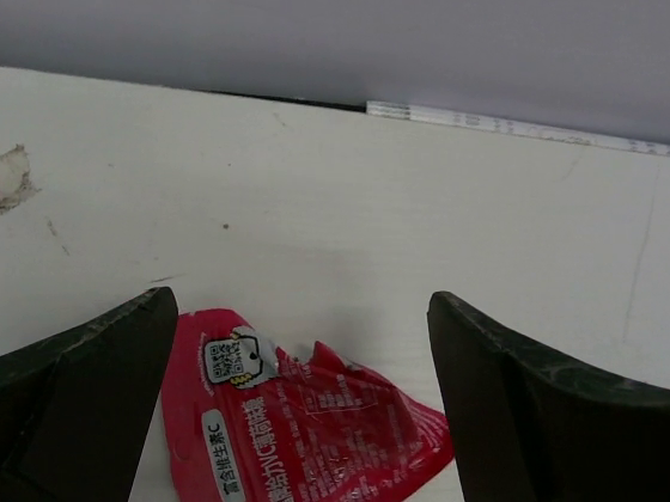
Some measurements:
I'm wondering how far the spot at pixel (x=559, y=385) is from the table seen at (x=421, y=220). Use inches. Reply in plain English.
Estimated: 5.4 in.
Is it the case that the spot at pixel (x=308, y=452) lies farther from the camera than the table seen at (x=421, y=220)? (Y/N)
N
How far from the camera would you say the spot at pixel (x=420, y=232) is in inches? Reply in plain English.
About 8.1 in from the camera.
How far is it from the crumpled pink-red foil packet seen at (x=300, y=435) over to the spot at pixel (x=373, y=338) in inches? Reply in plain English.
That's roughly 2.2 in.
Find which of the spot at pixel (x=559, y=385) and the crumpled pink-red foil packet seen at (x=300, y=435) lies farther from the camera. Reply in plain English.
That would be the crumpled pink-red foil packet seen at (x=300, y=435).
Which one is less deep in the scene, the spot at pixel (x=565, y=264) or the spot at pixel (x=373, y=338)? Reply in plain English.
The spot at pixel (x=373, y=338), by the look of it.
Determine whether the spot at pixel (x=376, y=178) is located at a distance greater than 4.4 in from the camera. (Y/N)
Y
